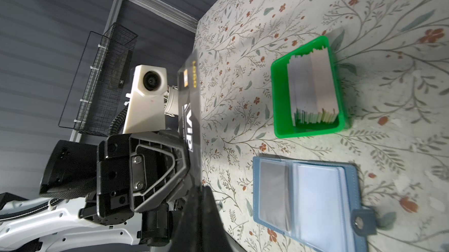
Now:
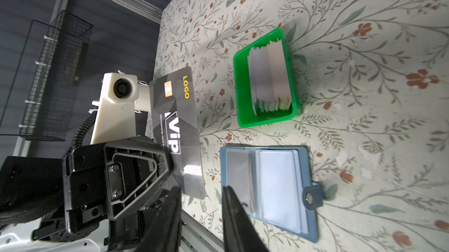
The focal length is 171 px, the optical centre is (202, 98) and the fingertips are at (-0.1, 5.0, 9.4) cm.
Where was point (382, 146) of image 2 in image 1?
out of view
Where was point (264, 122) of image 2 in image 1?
[304, 134]
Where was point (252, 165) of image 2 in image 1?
[288, 178]
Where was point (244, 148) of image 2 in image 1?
[280, 160]
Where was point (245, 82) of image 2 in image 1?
[284, 91]
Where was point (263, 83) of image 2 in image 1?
[304, 93]
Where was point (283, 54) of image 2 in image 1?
[329, 62]
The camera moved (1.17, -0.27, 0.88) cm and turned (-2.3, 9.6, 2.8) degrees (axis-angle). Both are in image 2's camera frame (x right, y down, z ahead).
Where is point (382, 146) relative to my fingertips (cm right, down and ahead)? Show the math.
Same point in image 1: out of view, so can't triangulate
Depth by eye ≈ 17.8 cm
Right of the camera ≈ 18.8 cm
Down from the camera ≈ 4.7 cm
From the fingertips = (right, down, depth) - fingertips = (18.8, 4.7, 17.8) - (-0.1, 5.0, 9.4) = (18.9, -0.3, 8.4) cm
Between the fingers? no
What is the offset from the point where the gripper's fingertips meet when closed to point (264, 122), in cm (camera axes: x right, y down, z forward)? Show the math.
Same point in image 1: (304, 134)
Lens distortion: small
Without the rotation = (304, 134) rotated by (2.3, -9.6, -2.8) degrees = (269, 120)
Shift in x = 269 - 264 = 5 px, too small to triangulate
Depth by eye ≈ 24.7 cm
Right of the camera ≈ 9.0 cm
Down from the camera ≈ 3.3 cm
From the fingertips = (right, down, depth) - fingertips = (9.0, 3.3, 24.7) - (-0.1, 5.0, 9.4) = (9.1, -1.7, 15.3) cm
Between the fingers? no
